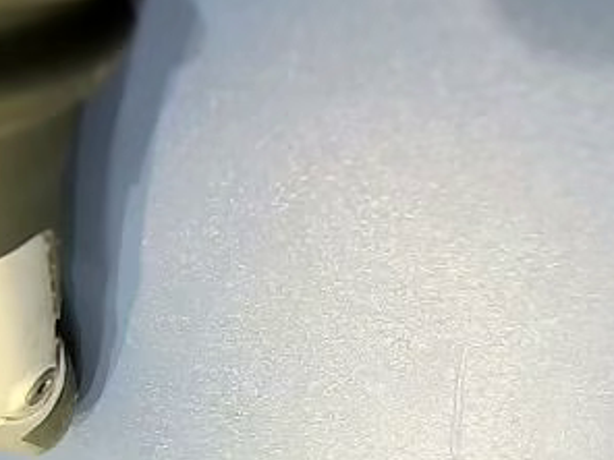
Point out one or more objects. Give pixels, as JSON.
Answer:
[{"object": "blue cover", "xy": [523, 170]}]

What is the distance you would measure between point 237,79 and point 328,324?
0.137 ft

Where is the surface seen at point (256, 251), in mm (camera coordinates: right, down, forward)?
(-8, 3, 102)

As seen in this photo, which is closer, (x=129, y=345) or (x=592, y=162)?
(x=592, y=162)

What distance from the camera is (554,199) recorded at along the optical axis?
7.1cm

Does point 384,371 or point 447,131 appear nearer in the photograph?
point 447,131

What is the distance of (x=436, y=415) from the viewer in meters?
0.108

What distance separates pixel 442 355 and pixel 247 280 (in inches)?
1.24

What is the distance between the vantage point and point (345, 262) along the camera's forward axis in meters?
0.099

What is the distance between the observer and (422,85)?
0.074 m

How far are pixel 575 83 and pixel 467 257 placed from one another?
0.083 ft

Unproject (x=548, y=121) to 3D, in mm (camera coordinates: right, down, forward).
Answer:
(23, -11, 67)

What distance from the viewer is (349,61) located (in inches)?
3.13

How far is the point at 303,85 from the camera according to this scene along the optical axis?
8.4cm

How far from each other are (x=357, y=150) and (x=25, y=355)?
59 millimetres

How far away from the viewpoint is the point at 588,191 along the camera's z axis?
0.227 feet

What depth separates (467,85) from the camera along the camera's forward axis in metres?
0.070
